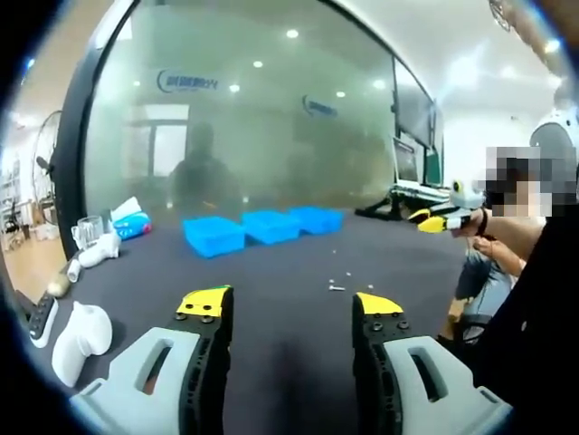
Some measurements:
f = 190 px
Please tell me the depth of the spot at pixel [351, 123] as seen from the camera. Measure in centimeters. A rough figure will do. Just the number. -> 98
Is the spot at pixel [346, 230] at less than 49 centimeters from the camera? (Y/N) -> N
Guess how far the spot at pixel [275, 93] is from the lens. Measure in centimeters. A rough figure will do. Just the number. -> 71
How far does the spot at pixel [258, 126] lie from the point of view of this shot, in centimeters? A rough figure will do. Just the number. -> 70
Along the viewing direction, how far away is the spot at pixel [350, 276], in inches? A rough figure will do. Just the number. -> 13
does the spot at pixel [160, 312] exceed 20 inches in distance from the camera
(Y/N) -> N
